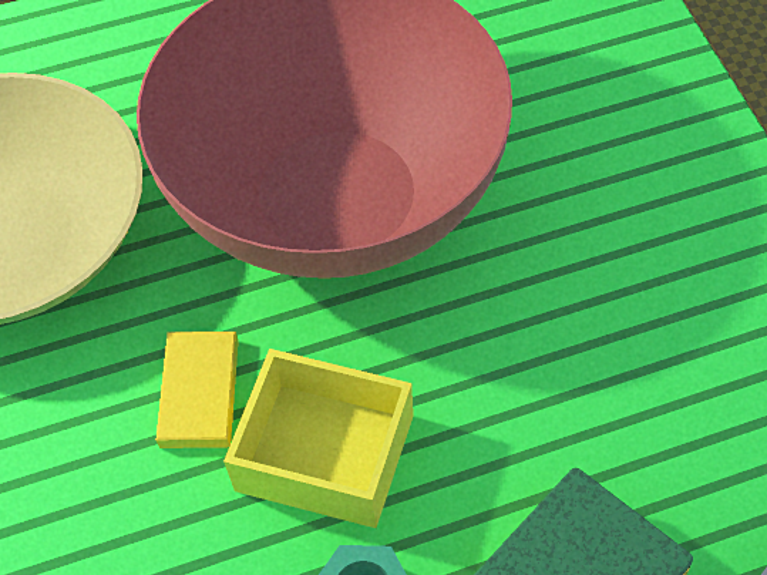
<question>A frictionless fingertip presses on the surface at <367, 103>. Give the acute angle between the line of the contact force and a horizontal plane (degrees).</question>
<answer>50</answer>
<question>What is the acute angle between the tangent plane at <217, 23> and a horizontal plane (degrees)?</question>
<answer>78</answer>
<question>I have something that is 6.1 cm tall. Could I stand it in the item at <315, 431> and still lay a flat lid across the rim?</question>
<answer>No</answer>
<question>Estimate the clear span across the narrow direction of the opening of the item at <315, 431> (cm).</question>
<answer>5.3</answer>
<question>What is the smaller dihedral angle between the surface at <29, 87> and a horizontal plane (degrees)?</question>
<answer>66</answer>
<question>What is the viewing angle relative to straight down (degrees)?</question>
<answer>34</answer>
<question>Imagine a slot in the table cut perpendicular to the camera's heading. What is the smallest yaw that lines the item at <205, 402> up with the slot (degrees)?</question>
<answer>89</answer>
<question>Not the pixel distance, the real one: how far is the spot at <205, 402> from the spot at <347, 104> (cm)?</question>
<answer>19.1</answer>
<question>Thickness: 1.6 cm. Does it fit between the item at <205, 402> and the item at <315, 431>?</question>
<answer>No</answer>
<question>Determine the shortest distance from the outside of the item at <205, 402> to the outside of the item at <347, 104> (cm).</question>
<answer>3.5</answer>
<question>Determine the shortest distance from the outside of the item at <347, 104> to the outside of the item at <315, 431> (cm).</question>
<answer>3.6</answer>
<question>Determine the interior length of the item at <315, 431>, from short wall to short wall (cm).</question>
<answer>6.1</answer>
